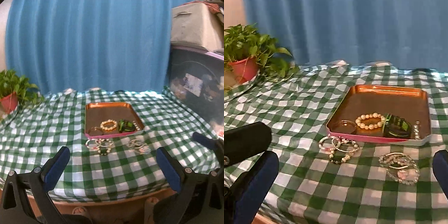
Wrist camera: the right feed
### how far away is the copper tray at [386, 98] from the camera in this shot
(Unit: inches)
21.7 inches.

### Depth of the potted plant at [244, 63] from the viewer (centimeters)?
72.3 centimeters.

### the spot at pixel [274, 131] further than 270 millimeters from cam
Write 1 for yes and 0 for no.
1

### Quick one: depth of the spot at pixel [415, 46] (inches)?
23.8 inches.

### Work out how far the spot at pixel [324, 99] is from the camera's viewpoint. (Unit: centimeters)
58.8 centimeters.

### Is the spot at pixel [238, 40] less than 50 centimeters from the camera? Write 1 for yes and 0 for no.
0

